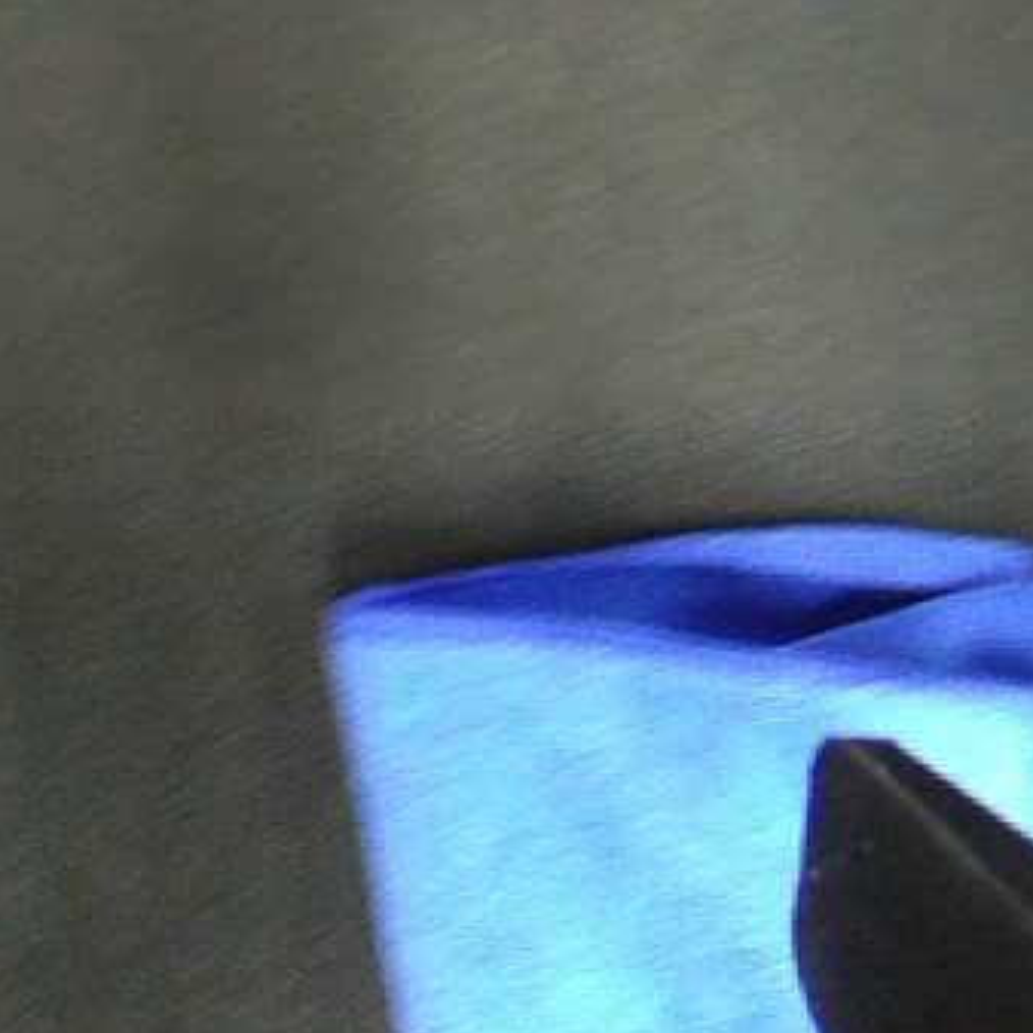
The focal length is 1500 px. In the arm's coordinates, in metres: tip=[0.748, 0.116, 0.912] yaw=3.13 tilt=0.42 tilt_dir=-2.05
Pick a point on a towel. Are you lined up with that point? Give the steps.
Towel: pixel (582, 735)
Where the gripper would land: (154, 630)
Gap right in the picture ≈ 0.086 m
Gap up in the picture ≈ -0.020 m
Picture right, in the arm's axes = (cos(yaw), sin(yaw)) = (cos(3.13), sin(3.13)) = (-1.000, 0.012)
Picture up, in the arm's axes = (-sin(yaw), cos(yaw)) = (-0.012, -1.000)
Move = gap right × picture right + gap up × picture up = 0.086 × (-1.000, 0.012) + (-0.020) × (-0.012, -1.000) = (-0.086, 0.021) m
Goal = tip + move = (0.748, 0.116) + (-0.086, 0.021) = (0.662, 0.137) m
Length of the move = √((-0.086)² + 0.021²) = 0.089 m
Lined up (within 0.02 m)? 0.089 ≥ 0.02, so no
